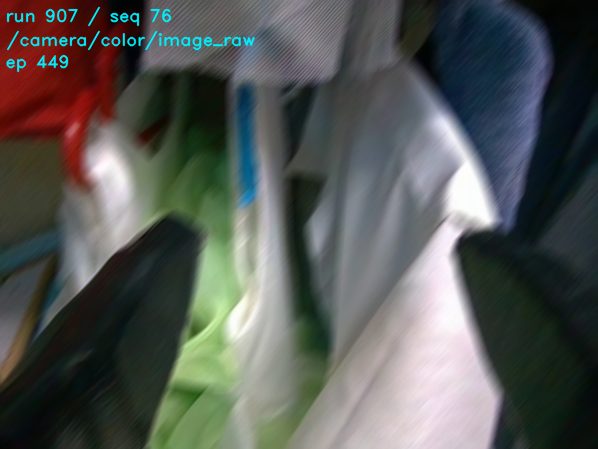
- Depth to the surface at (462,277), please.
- Depth: 100 mm.
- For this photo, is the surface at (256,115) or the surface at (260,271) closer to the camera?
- The surface at (256,115) is closer to the camera.
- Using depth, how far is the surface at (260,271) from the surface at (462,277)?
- It's about 146 mm.
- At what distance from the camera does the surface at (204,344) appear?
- Looks like 225 mm.
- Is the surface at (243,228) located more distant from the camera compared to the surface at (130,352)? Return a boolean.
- True
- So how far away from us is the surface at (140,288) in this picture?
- 67 mm.
